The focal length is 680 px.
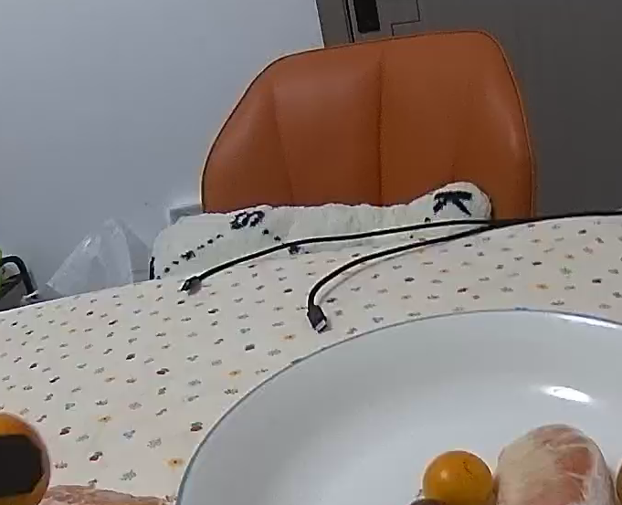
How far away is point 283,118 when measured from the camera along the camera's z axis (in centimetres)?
97.6

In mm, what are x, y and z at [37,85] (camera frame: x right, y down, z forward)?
(-777, -503, 1811)

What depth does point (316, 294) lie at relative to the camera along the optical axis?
0.481 m

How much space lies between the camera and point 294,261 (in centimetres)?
56.1

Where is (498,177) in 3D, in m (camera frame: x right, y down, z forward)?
(0.216, -0.092, 0.778)

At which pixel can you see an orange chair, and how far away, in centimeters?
(370, 125), 94.3 centimeters

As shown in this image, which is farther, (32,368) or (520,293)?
(32,368)

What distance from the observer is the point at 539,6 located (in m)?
1.578

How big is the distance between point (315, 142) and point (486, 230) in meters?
0.457

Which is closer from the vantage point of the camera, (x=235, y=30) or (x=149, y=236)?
(x=235, y=30)

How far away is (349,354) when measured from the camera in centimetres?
30.6

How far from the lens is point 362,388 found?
0.297 meters

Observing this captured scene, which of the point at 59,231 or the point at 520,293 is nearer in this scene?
the point at 520,293

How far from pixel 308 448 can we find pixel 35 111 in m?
1.823

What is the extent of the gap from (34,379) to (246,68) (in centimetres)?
140.8

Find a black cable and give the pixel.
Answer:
(341,272)

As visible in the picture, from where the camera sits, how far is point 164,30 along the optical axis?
172.8 centimetres

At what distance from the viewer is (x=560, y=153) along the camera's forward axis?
1696 mm

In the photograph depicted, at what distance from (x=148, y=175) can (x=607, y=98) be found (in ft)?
4.064
